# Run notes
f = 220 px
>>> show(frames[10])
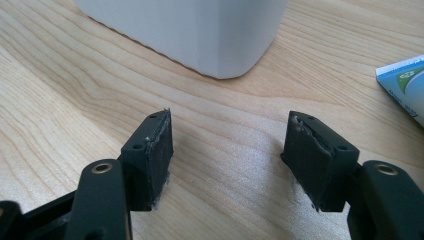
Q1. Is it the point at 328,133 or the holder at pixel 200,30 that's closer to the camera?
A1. The point at 328,133.

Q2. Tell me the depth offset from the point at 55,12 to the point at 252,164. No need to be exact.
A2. Approx. -0.06 m.

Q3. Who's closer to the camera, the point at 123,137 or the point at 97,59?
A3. The point at 123,137.

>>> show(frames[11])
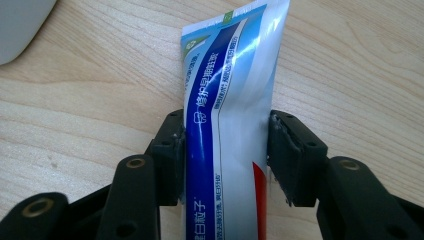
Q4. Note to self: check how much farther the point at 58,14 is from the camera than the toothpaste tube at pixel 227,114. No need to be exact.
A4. Approx. 0.04 m.

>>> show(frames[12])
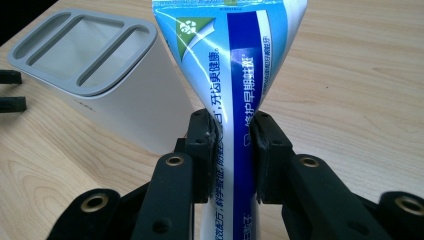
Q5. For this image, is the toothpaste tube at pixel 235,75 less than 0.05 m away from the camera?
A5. No.

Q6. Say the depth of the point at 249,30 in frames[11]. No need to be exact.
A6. Approx. 0.08 m.

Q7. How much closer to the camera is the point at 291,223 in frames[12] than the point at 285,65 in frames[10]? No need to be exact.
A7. 0.07 m.

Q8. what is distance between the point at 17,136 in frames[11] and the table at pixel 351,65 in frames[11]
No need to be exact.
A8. Approx. 0.19 m.

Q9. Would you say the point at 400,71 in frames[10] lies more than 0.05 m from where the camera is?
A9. Yes.

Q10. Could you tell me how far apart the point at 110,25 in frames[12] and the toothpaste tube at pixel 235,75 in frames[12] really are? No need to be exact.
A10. Approx. 0.16 m.

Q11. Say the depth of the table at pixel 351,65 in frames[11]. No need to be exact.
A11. Approx. 0.13 m.

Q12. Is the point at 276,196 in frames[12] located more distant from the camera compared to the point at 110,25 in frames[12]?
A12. No.

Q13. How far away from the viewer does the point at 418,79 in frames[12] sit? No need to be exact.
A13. Approx. 0.21 m.

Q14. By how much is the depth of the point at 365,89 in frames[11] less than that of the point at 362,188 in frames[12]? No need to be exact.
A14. 0.04 m.

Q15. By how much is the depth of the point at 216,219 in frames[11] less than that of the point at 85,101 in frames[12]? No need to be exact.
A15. 0.07 m.

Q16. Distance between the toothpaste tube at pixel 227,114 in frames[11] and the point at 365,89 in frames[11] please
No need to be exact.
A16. Approx. 0.10 m.

